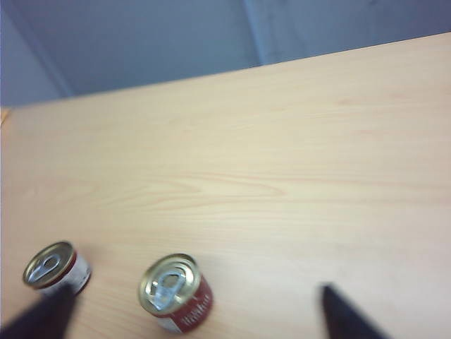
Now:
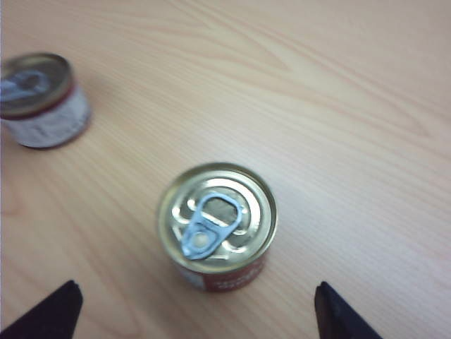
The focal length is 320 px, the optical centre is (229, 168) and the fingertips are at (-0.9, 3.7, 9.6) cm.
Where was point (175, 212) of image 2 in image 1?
[148, 292]
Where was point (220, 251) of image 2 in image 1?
[175, 299]
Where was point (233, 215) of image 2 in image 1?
[177, 279]
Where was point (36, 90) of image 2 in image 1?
[55, 265]
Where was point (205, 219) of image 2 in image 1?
[164, 288]
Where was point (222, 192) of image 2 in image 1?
[169, 271]
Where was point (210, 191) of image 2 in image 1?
[163, 273]
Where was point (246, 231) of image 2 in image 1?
[186, 284]
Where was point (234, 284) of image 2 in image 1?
[192, 317]
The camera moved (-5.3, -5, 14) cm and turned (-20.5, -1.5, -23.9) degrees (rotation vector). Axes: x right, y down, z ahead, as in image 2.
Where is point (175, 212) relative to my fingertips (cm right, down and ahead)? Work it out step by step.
In image 1: (148, 292)
Lens distortion: small
With the camera's turn undone = (148, 292) rotated by (20.5, 1.5, 23.9) degrees = (143, 136)
Parallax in y = 136 − 212 = -76 px
Pixels from centre = 136 − 168 = -32 px
Depth = (focal length × move down − pixels from centre × move ahead) ÷ parallax = (320 × (-5) − (-32) × 14) ÷ (-76) = (-1600 − (-448)) ÷ (-76) = -1152 ÷ (-76) = 15.2 cm
Right of the camera = (x − centre x) × depth ÷ focal length = (175 − 229) × 15.2 ÷ 320 = -2.6 cm
Down from the camera = (y − centre y) × depth ÷ focal length = (212 − 168) × 15.2 ÷ 320 = 2.1 cm
From the fingertips = (right, down, depth) − fingertips = (-2.6, 2.1, 15.2) − (-0.9, 3.7, 9.6) = (-1.7, -1.6, 5.6) cm
Between the fingers? no
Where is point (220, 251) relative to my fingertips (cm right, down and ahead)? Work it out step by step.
In image 1: (175, 299)
Lens distortion: small
With the camera's turn undone = (175, 299) rotated by (20.5, 1.5, 23.9) degrees = (164, 152)
Parallax in y = 152 − 251 = -99 px
Pixels from centre = 152 − 168 = -16 px
Depth = (focal length × move down − pixels from centre × move ahead) ÷ parallax = (320 × (-5) − (-16) × 14) ÷ (-99) = (-1600 − (-224)) ÷ (-99) = -1376 ÷ (-99) = 13.9 cm
Right of the camera = (x − centre x) × depth ÷ focal length = (220 − 229) × 13.9 ÷ 320 = -0.4 cm
Down from the camera = (y − centre y) × depth ÷ focal length = (251 − 168) × 13.9 ÷ 320 = 3.6 cm
From the fingertips = (right, down, depth) − fingertips = (-0.4, 3.6, 13.9) − (-0.9, 3.7, 9.6) = (0.5, -0.1, 4.3) cm
Between the fingers? no
